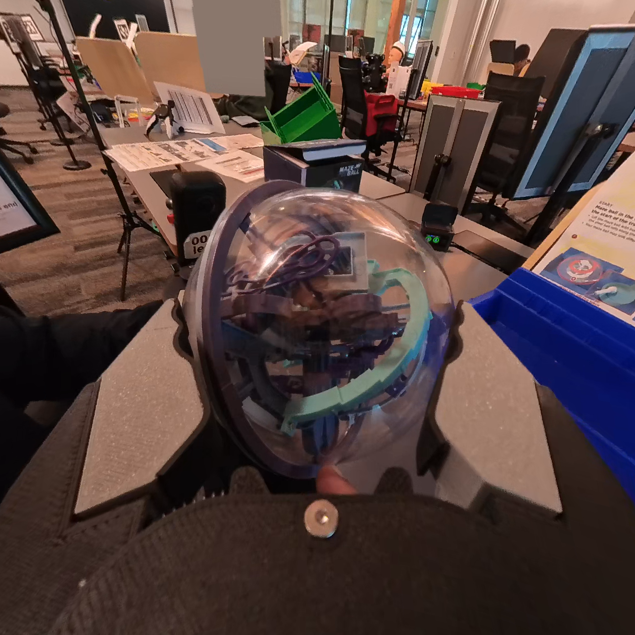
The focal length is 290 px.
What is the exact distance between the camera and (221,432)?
1.074 ft

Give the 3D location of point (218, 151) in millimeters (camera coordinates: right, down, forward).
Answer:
(-402, -673, 1179)

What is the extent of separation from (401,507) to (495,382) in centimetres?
5.0

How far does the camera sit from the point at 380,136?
8.978ft

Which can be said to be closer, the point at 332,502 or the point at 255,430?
the point at 332,502

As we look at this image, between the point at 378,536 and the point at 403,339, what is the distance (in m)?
0.089

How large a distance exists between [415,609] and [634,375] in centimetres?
53.6

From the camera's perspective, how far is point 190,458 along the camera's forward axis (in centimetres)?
6.5

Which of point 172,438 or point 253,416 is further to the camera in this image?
point 253,416

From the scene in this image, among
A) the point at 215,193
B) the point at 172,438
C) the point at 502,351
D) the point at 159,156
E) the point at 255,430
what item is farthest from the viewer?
the point at 159,156

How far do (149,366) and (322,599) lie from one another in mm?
73

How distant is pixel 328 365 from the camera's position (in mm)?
124

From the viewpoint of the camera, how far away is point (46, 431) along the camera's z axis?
1.080ft

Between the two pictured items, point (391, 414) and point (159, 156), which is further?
point (159, 156)

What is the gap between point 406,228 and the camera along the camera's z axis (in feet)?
0.476

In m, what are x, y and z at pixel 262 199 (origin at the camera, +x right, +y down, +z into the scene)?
(-0.025, -0.055, 0.135)

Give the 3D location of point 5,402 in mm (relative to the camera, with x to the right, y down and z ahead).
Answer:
(-309, 84, 289)

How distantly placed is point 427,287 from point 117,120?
241.7 cm

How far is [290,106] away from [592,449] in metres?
1.396

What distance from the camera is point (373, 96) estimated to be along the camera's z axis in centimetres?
267.2

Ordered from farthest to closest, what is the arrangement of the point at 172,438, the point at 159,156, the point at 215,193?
the point at 159,156 > the point at 215,193 > the point at 172,438

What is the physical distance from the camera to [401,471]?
60 millimetres

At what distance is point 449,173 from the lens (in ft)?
3.113
